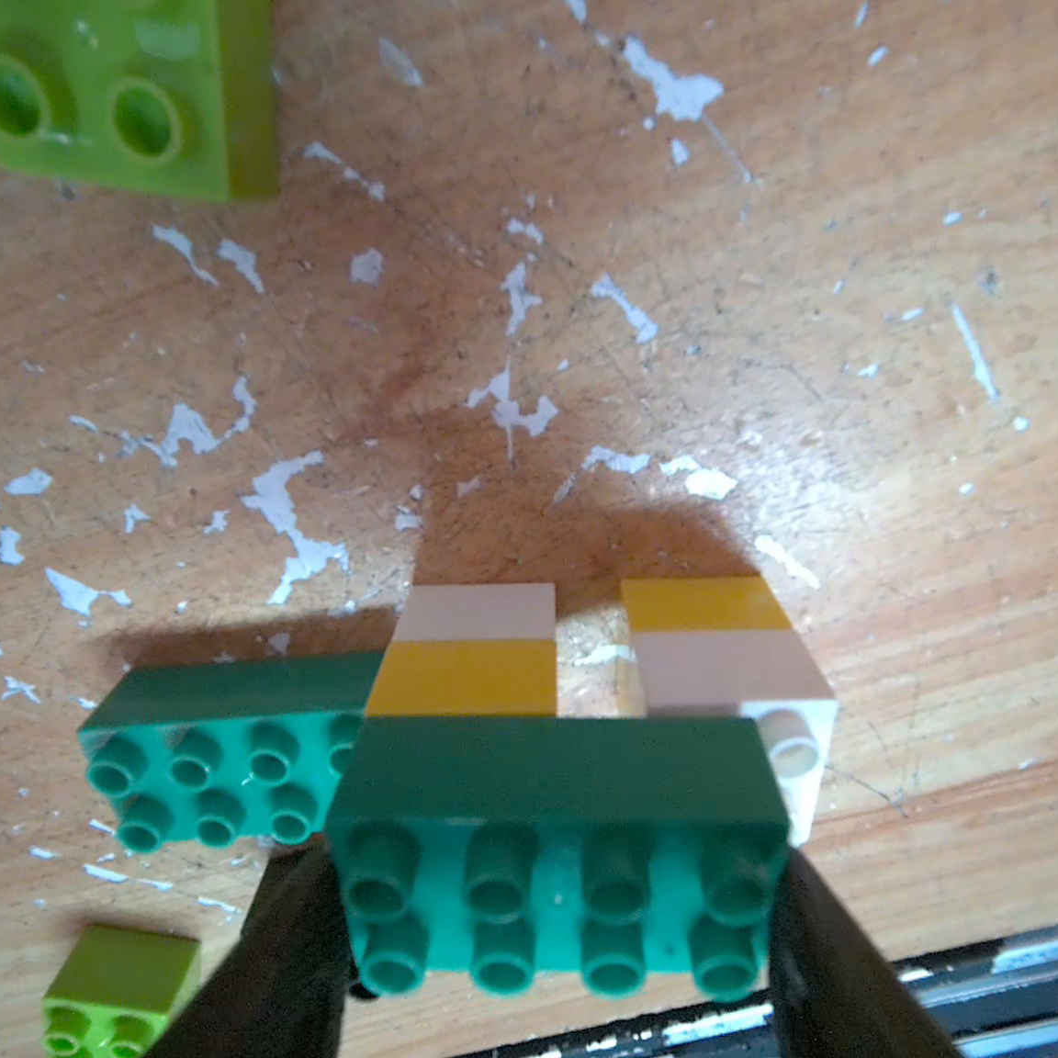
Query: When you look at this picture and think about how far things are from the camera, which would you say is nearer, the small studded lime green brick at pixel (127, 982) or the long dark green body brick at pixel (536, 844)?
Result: The long dark green body brick.
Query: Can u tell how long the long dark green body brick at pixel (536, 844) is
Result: 2.4 in.
